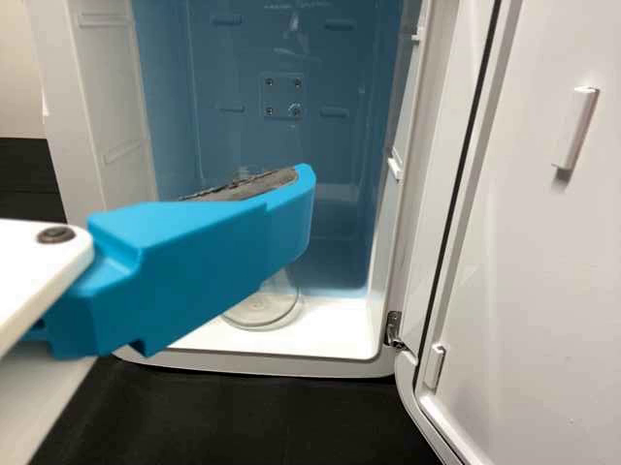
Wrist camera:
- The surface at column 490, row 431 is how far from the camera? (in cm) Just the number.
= 25.6
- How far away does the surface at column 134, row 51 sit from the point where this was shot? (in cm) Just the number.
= 32.1
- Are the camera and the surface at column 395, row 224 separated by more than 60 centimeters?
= nope
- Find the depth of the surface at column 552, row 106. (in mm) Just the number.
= 190
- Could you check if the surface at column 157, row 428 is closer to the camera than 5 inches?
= nope
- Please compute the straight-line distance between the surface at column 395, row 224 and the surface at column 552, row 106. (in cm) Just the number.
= 12.7
